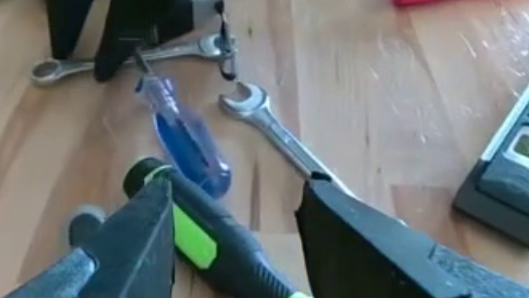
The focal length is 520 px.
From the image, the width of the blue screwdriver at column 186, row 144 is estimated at 0.027 metres.
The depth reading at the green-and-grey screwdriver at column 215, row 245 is 0.215 metres.
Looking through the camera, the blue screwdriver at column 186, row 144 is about 0.277 metres away.
